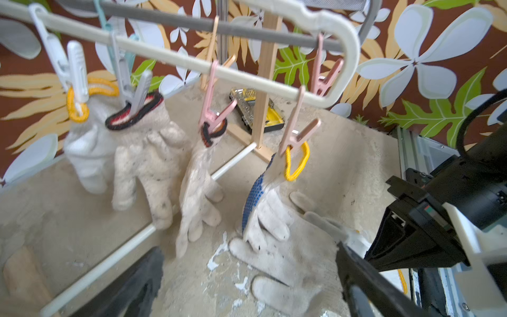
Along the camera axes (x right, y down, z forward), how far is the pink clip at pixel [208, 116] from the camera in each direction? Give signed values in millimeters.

(-48, -42, 199)

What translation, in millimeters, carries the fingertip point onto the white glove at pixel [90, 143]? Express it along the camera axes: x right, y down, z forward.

(-214, -66, 140)

